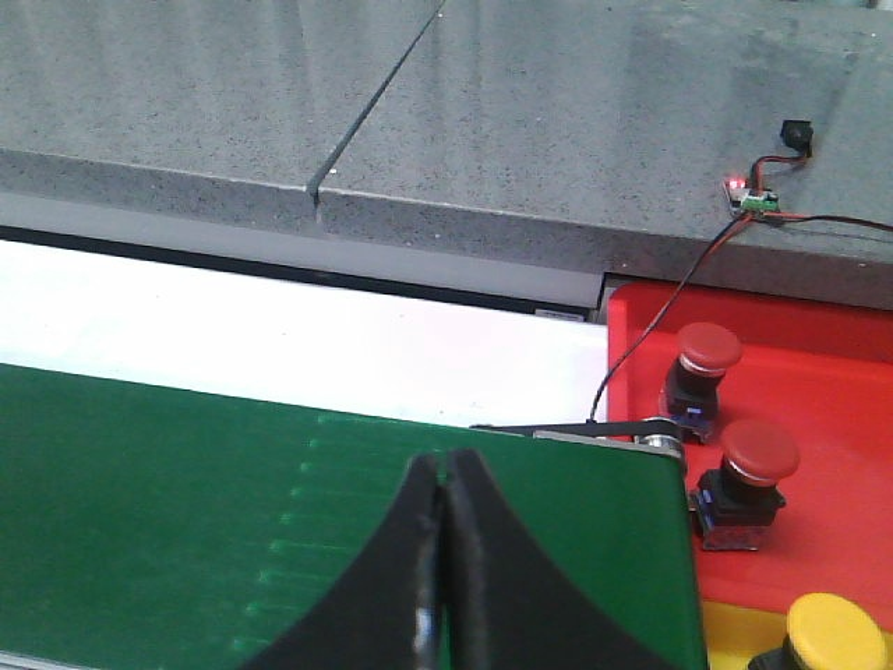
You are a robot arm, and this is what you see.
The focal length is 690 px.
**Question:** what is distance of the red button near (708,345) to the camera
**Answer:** Somewhere near 41.0 cm.

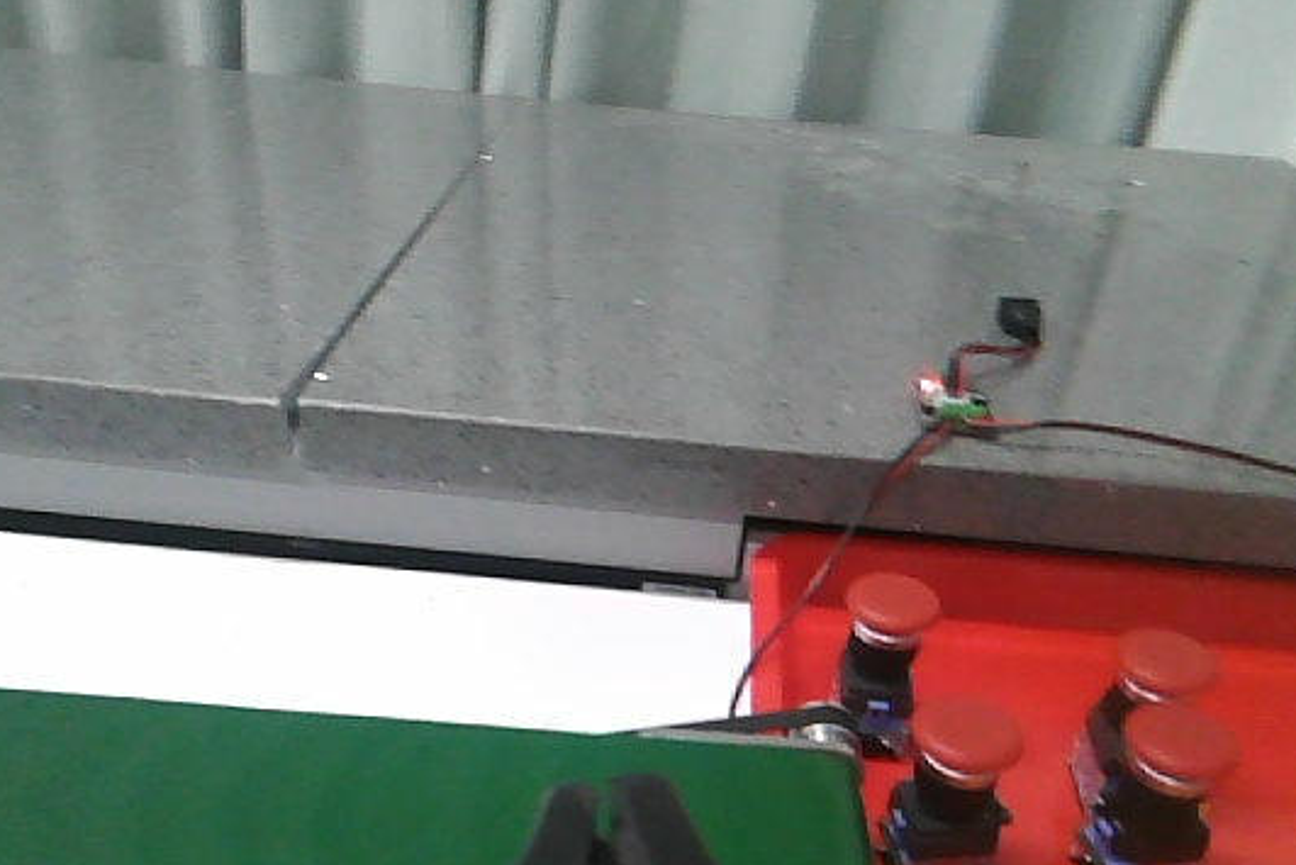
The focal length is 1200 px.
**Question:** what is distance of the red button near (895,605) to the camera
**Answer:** Somewhere near 47.9 cm.

